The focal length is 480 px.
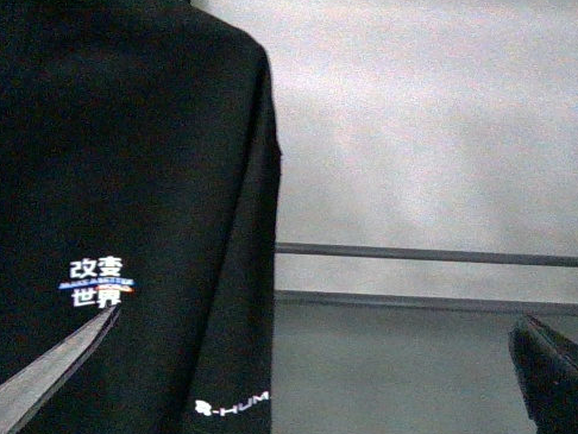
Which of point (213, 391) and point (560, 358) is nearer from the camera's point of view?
point (560, 358)

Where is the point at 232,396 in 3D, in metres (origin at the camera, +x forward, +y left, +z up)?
(0.375, 0.046, -0.145)

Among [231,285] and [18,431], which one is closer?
[18,431]

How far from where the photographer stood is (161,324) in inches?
13.50

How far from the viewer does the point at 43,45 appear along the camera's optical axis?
0.25 metres

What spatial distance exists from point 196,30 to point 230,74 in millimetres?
32

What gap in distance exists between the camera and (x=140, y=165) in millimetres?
301

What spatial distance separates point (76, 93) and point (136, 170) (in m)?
0.06

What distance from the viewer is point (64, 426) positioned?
0.07 meters

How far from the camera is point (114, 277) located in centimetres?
33.3

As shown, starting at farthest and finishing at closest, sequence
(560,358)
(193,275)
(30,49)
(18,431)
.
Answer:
1. (193,275)
2. (30,49)
3. (560,358)
4. (18,431)

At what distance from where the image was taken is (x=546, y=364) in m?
0.09

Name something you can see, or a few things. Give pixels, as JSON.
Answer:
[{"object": "T-shirt", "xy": [70, 184]}]

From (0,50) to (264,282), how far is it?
228 millimetres

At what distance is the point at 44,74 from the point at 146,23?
2.50 inches

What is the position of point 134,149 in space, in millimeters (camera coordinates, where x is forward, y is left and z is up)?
(294, 96, 42)

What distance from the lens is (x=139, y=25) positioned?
0.27 meters

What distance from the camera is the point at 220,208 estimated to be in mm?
328
